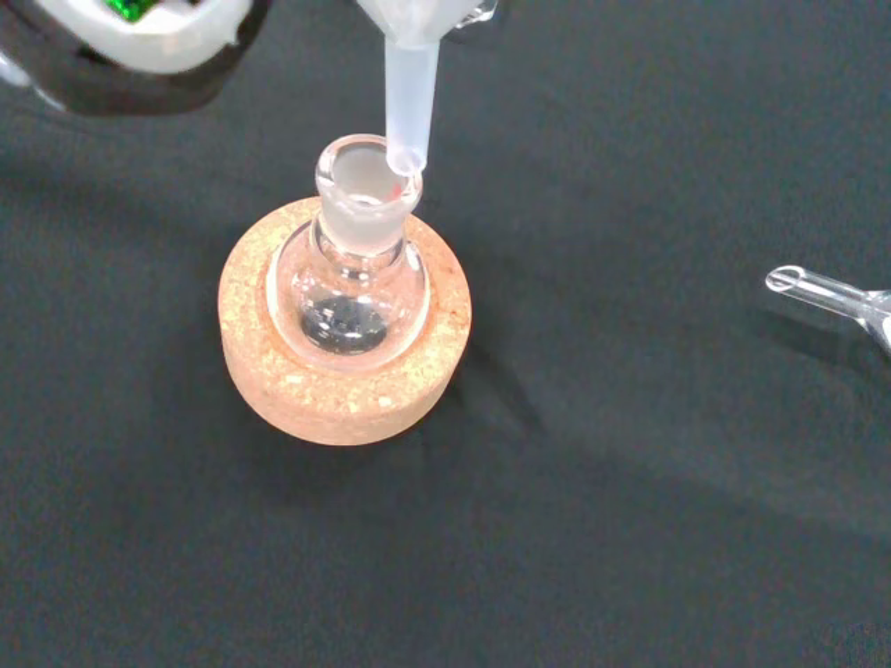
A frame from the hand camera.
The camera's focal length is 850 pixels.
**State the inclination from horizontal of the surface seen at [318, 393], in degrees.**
5°

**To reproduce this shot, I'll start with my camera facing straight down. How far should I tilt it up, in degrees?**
28°

